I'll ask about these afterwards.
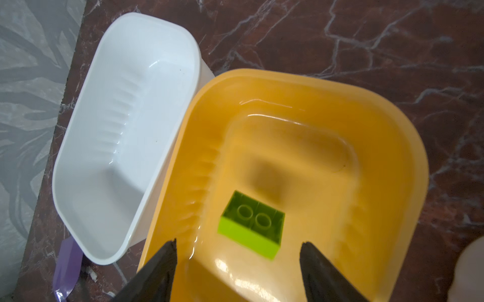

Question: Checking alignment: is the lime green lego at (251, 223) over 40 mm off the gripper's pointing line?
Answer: No

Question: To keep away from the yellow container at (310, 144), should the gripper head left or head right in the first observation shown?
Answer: left

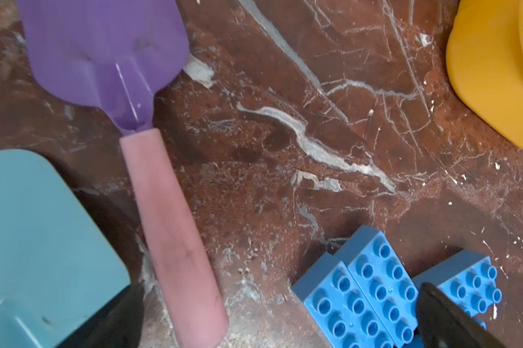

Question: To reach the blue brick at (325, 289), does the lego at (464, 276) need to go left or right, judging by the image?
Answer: left

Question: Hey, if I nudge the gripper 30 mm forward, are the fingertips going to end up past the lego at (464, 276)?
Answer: No

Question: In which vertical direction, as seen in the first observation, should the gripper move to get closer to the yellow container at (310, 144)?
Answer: up

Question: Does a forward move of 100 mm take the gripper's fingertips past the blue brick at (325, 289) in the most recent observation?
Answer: Yes

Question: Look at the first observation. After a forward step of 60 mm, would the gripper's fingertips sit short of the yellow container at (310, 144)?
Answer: Yes

